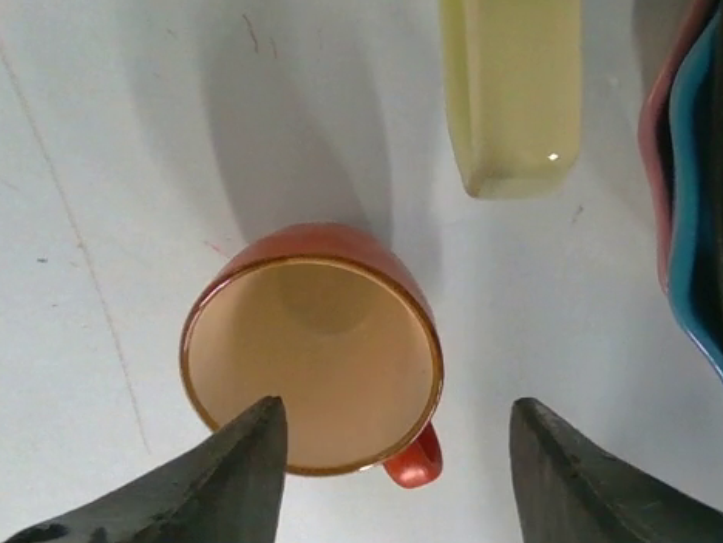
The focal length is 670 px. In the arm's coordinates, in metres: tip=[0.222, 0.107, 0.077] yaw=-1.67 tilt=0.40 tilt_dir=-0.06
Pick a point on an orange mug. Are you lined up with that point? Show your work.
Orange mug: at (312, 355)
Where the gripper would land: (399, 341)
Error right in the picture: about -0.024 m
Error up in the picture: about -0.008 m
Picture right, in the arm's axes = (cos(yaw), sin(yaw)) = (cos(-1.67), sin(-1.67)) = (-0.099, -0.995)
Picture up, in the arm's axes = (-sin(yaw), cos(yaw)) = (0.995, -0.099)
Move = error right * picture right + error up * picture up = -0.024 * (-0.099, -0.995) + (-0.008) * (0.995, -0.099) = (-0.006, 0.025) m
New position = tip + move = (0.222, 0.107) + (-0.006, 0.025) = (0.216, 0.132) m
Length of the move = sqrt((-0.006)^2 + 0.025^2) = 0.026 m
Lined up (within 0.02 m)? 0.026 >= 0.02, so no
